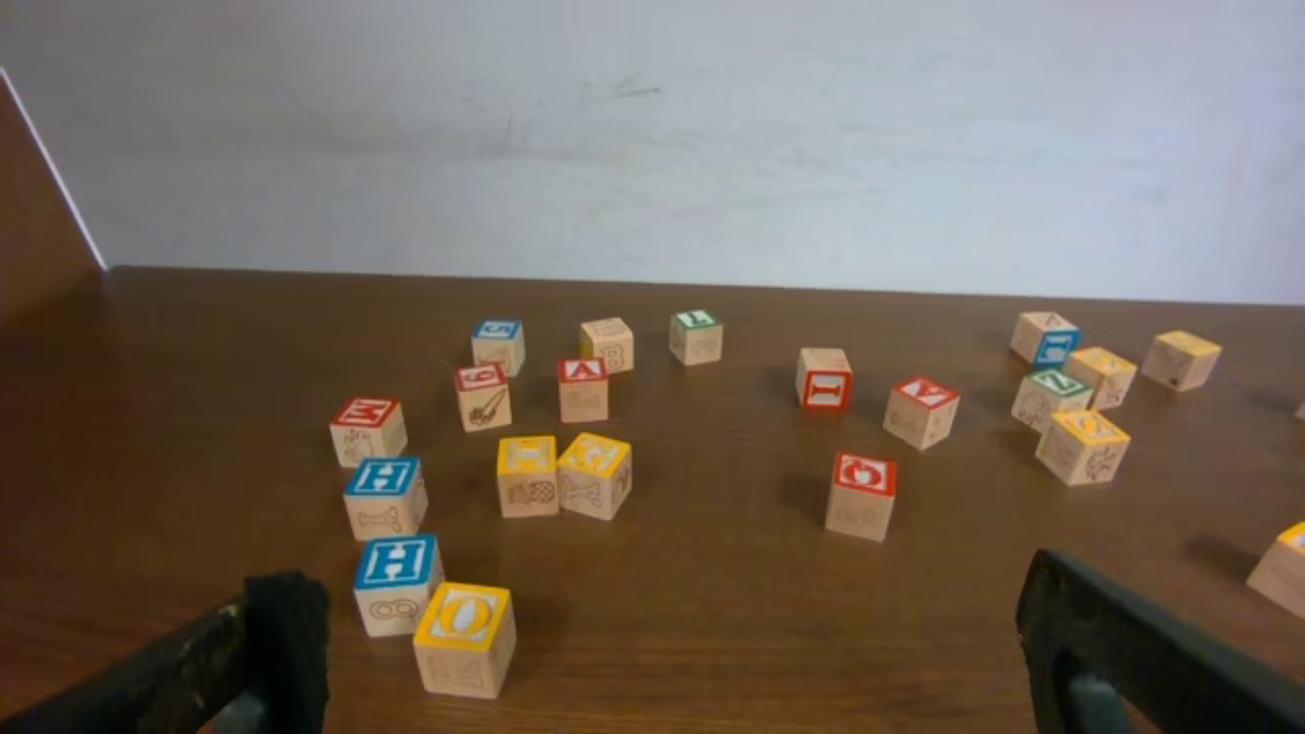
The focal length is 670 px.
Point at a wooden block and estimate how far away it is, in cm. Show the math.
Pixel: (463, 641)
Opposite edges: (458, 693), (471, 586)
Size in the image = sqrt((471 - 458)**2 + (693 - 586)**2) = 108 px
Physical size ~ 4.1 cm
Distance = focal length * physical size / size in the image = 670 * 4.1 / 108 = 25.4 cm
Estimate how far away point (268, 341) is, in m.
0.517
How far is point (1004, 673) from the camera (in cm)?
27.9
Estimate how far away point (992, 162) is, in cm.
56.1
